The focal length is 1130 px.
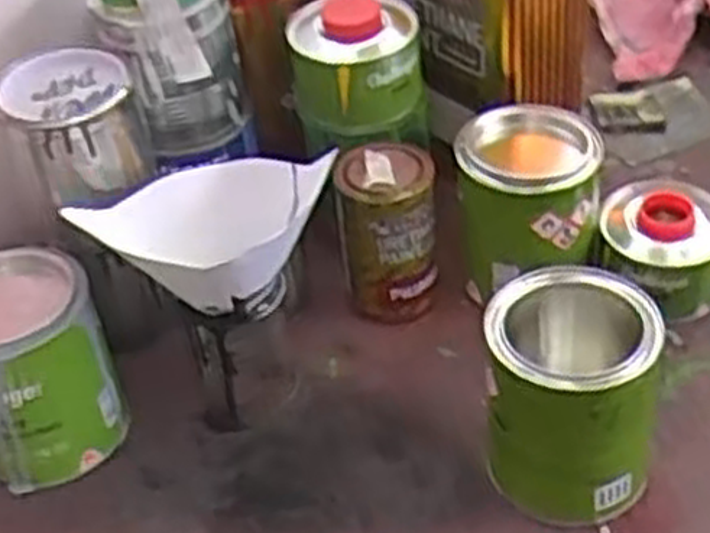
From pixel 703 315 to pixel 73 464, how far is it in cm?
48.8

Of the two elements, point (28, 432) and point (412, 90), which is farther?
point (412, 90)

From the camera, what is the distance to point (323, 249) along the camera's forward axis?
3.238 feet

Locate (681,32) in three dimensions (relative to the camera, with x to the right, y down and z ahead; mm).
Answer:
(338, -242, 1150)

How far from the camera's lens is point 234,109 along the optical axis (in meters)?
0.901

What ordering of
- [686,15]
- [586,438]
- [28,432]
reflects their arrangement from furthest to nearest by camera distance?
[686,15] → [28,432] → [586,438]

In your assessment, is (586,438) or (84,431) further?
(84,431)

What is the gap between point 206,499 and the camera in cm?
79.6

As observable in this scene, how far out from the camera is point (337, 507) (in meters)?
0.781

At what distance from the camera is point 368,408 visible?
841 millimetres

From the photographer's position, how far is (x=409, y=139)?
906 millimetres

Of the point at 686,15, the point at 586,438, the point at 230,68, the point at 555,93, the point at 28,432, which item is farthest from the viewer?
the point at 686,15

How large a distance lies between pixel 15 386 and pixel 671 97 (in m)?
0.690

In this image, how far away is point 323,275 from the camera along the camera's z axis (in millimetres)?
1000

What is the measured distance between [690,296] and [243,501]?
372 millimetres

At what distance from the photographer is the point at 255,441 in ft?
2.725

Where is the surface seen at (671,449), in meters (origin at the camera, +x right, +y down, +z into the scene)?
(0.217, 0.126, 0.771)

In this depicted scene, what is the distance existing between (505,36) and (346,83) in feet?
0.448

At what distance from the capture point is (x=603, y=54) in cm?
119.5

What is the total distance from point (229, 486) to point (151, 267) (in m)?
0.172

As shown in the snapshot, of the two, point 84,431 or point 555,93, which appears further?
point 555,93

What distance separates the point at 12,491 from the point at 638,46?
0.775 meters

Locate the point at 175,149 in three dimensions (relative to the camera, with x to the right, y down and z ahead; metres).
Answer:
(-0.141, -0.092, 0.893)
